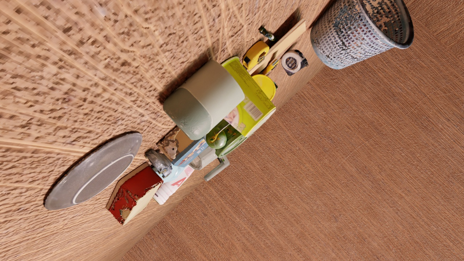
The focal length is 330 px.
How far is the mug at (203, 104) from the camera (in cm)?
52.9
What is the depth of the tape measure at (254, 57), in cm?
66.4
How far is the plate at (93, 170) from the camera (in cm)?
52.9
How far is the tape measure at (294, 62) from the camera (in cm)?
96.3
